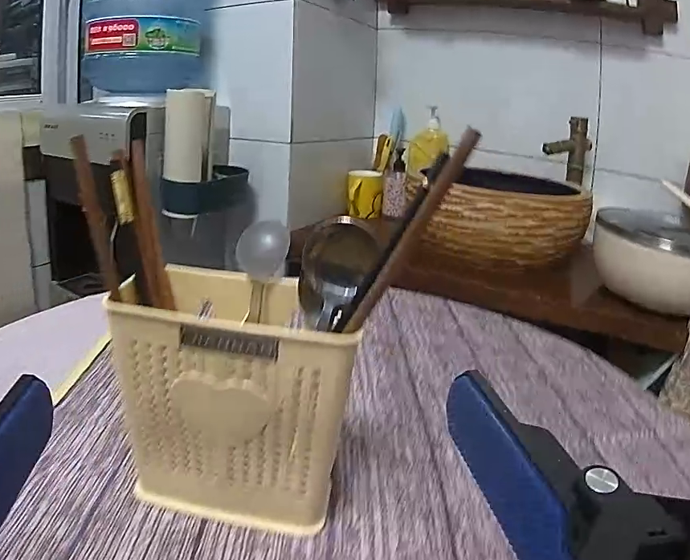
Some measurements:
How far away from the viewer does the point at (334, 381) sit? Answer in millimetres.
About 249 millimetres from the camera.
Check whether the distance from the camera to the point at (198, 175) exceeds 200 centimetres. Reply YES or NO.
NO
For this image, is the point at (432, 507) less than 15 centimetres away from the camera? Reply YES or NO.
NO
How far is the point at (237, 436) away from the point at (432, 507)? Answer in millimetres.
~160 millimetres
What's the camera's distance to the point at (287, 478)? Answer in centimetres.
Depth: 27.9 centimetres.
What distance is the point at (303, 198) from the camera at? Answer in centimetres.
104.2 centimetres from the camera.
